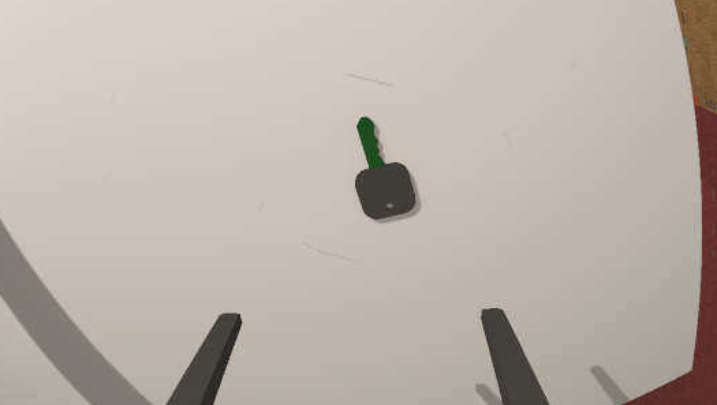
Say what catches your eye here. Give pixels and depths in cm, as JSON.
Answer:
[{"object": "key", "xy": [381, 179], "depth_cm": 19.5}]

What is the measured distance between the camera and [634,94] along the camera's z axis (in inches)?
6.67

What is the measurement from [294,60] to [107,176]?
128 millimetres

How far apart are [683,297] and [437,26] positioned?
23.9 cm

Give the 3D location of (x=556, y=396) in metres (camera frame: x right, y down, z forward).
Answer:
(0.140, 0.145, 0.266)

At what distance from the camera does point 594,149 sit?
0.602 feet

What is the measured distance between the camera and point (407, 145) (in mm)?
190

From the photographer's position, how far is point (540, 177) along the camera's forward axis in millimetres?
192

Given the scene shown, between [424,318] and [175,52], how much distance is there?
0.19 m

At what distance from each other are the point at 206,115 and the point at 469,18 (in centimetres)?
12.7

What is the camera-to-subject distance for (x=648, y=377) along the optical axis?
0.26 meters

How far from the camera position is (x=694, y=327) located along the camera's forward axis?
235 millimetres

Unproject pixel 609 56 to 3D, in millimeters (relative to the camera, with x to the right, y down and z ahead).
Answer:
(115, -65, 163)

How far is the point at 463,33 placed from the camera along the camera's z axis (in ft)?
0.54

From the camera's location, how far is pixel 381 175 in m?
0.19
